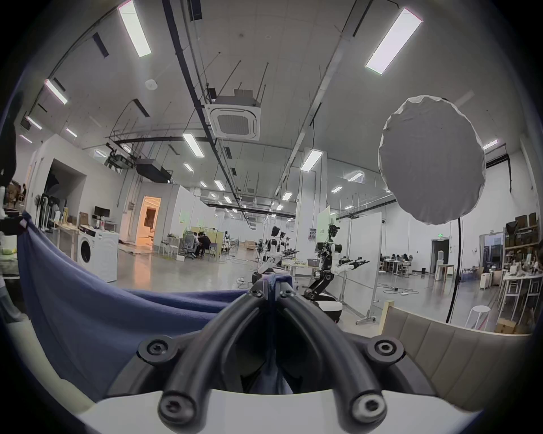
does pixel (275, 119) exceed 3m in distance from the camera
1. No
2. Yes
2. Yes
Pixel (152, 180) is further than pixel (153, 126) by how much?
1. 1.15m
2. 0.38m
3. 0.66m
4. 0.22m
1. 1.15m
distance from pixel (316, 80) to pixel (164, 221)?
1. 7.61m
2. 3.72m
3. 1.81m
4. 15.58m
1. 7.61m
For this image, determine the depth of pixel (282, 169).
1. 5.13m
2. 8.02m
2. 8.02m
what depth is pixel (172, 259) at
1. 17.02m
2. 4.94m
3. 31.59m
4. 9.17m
2. 4.94m
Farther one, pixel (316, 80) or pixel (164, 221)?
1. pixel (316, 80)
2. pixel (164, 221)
2. pixel (164, 221)
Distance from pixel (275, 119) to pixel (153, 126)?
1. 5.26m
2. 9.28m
1. 5.26m
